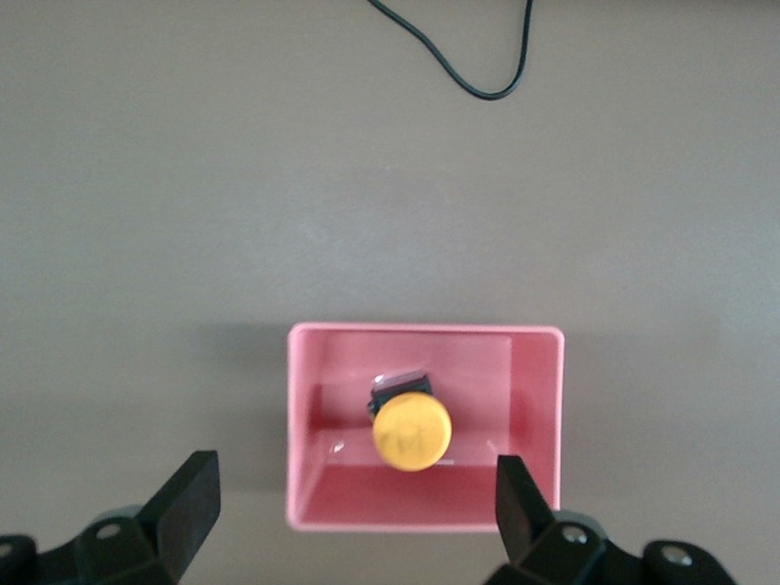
[request] checking depth order, the yellow button or the pink bin nearer the camera?
[reply] the yellow button
[request] Determine whether the yellow button is narrower than 1 in.
[reply] no
